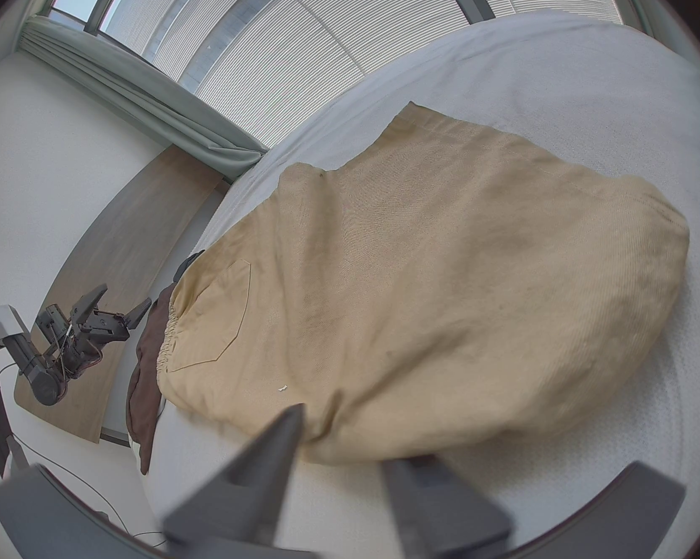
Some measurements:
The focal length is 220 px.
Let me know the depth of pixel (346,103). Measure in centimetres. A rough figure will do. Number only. 55
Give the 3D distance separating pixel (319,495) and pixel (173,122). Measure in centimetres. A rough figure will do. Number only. 149
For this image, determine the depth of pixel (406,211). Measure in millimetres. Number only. 143
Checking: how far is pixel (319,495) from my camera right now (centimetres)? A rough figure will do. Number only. 8
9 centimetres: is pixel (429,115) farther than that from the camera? yes
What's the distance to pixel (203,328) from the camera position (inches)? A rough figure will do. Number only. 9
